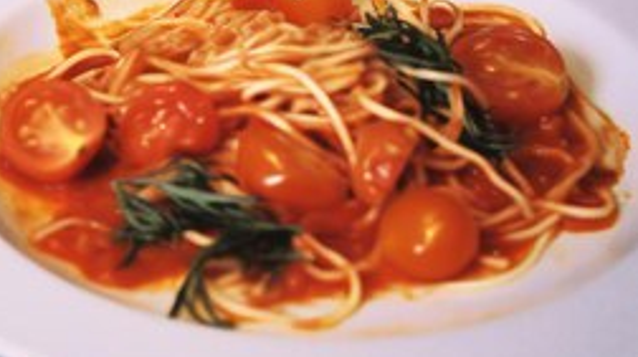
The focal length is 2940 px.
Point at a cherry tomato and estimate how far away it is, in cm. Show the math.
Position in the image: (512, 72)
Edge pixels: (462, 34), (558, 107)
Span in pixels = √((558 − 462)² + (107 − 34)²) = 121 px
Actual span ≈ 3.4 cm
Depth = focal length × actual span / span in pixels = 2940 × 3.4 / 121 = 82.6 cm
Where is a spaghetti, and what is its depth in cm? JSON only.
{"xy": [302, 143], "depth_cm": 78.2}
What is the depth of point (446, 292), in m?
0.766
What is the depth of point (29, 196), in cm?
80.8
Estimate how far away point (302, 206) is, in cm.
77.6
